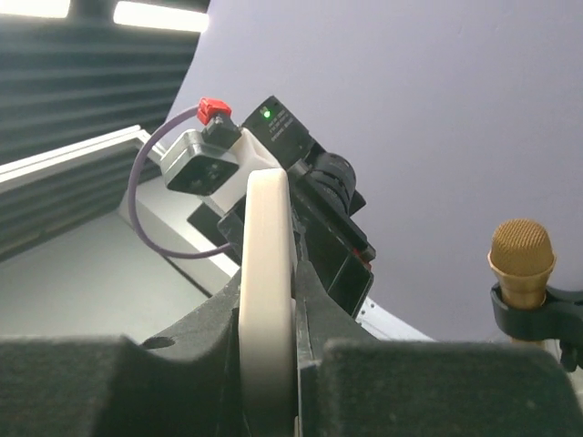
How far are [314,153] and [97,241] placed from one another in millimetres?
3671

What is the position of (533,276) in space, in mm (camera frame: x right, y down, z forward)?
(194, 46, 313)

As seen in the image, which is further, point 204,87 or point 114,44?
point 114,44

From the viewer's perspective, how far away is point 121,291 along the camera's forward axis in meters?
3.339

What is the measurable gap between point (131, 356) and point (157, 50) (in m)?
3.237

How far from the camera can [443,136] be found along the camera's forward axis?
695mm

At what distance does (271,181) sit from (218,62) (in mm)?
780

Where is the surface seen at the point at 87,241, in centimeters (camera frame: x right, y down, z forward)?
(-182.1, 20.8, 353.3)

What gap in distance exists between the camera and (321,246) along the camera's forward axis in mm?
269

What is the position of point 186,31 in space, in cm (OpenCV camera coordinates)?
(-79.2, -140.7, 295.8)

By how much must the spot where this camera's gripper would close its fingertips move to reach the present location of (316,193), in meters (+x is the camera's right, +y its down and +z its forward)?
(0.022, -0.035, 0.127)

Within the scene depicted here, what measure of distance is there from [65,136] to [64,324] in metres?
1.403

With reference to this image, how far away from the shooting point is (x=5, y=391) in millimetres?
31

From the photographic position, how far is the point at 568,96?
1.958 feet

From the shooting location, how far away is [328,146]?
79.3 centimetres

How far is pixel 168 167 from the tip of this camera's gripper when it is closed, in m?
0.160

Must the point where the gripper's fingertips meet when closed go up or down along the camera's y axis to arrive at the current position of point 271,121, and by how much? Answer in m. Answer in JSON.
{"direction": "up", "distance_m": 0.099}

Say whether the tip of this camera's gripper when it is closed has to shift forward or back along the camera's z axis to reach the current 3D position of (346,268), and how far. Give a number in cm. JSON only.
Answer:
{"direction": "forward", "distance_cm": 11.9}

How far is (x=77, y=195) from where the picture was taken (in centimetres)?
334.3

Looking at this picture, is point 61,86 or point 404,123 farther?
point 61,86

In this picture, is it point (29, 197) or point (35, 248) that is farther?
point (35, 248)

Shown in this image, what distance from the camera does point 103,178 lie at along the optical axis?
347.2 cm

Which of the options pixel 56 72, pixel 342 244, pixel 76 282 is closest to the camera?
pixel 342 244

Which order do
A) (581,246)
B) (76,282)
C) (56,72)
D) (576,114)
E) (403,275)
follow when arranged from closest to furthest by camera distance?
(576,114)
(581,246)
(403,275)
(56,72)
(76,282)

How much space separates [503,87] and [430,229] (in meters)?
0.283

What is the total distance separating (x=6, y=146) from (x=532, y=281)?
2919 mm

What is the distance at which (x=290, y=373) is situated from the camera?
8.5 centimetres
